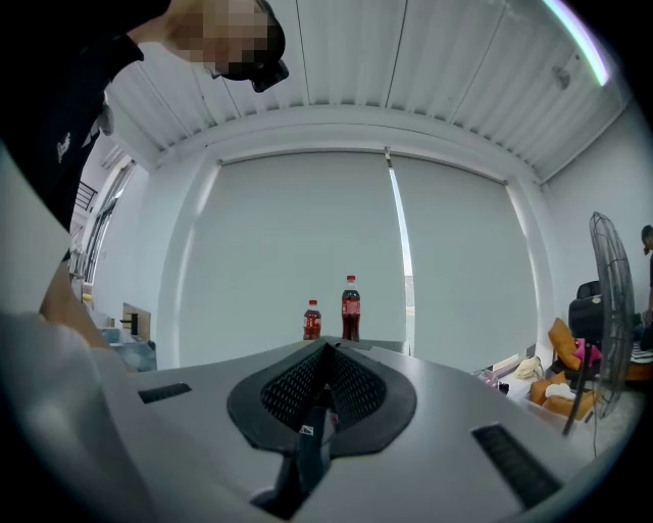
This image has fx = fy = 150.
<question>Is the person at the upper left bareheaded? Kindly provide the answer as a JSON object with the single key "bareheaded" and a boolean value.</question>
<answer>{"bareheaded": false}</answer>
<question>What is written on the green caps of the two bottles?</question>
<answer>The caps are red, not green.</answer>
<question>Would the point at x=352, y=313 be more than 40 in from the camera in this shot?</question>
<answer>nope</answer>
<question>The bottles near x=352, y=306 or the point at x=302, y=311, which one's closer? Reply in plain English.</question>
<answer>The bottles near x=352, y=306 are closer to the camera.</answer>
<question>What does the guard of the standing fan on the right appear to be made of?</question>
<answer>The fan guard appears to be made of metal wire.</answer>
